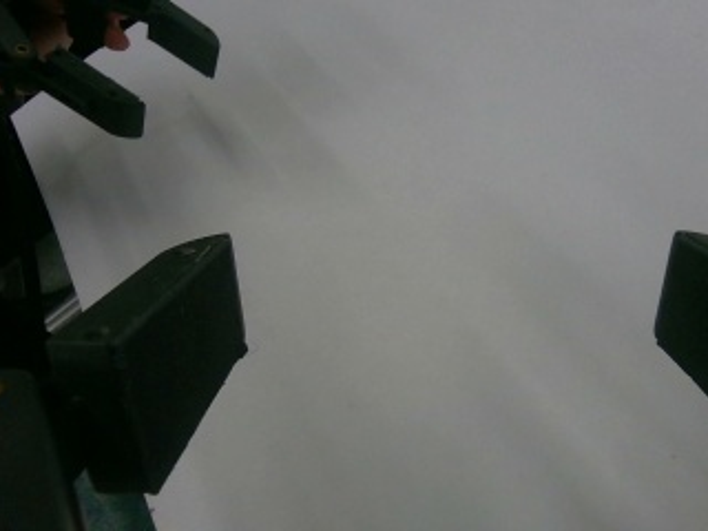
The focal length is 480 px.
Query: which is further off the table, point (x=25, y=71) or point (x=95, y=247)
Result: Point (x=25, y=71)
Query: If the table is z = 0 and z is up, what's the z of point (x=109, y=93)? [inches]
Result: 3.9 inches
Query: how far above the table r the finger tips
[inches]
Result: 4.0 inches
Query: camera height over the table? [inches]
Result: 7.9 inches
